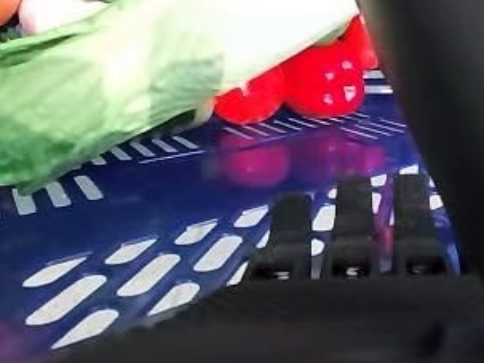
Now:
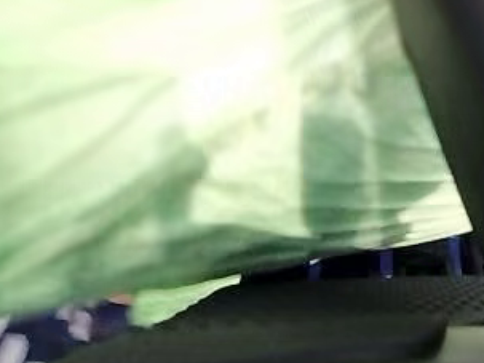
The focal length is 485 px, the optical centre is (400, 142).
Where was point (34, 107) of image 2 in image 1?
out of view
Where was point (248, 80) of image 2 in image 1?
out of view
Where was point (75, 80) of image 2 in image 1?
out of view
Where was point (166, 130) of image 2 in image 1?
out of view
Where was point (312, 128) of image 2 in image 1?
out of view
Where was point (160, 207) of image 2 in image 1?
out of view
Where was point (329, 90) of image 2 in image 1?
out of view
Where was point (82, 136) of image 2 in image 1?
out of view
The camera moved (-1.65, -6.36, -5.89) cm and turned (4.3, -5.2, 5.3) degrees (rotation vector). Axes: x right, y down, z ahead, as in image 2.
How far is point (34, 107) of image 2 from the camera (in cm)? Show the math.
In image 1: out of view, so can't triangulate
Estimated depth ≈ 10.1 cm
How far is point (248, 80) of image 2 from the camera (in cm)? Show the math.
In image 1: out of view, so can't triangulate
Estimated depth ≈ 10.2 cm
